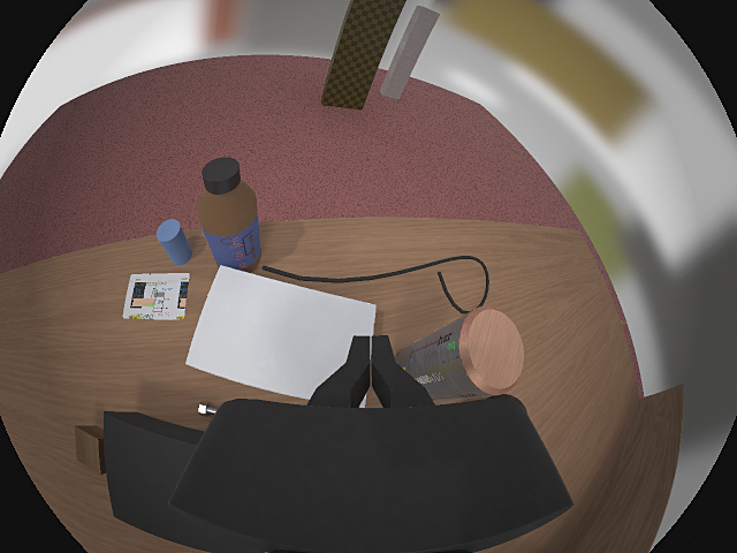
The photo places the bottle at pixel <229, 216> at a depth of 0.165 meters.
From the viewpoint of this photo, the can at pixel <466, 357> is 0.139 meters away.
The box at pixel <275, 333> has a depth from the camera of 0.193 meters.
From the lens, the bolt at pixel <206, 409> is about 0.161 meters away.
Relative to the camera, the card at pixel <157, 296> sits at a depth of 0.194 meters.
The distance from the camera to the cylinder at pixel <174, 242> is 0.189 meters.
In the depth comparison of point <475, 266> and point <479, 353>, the closer one is point <479, 353>.
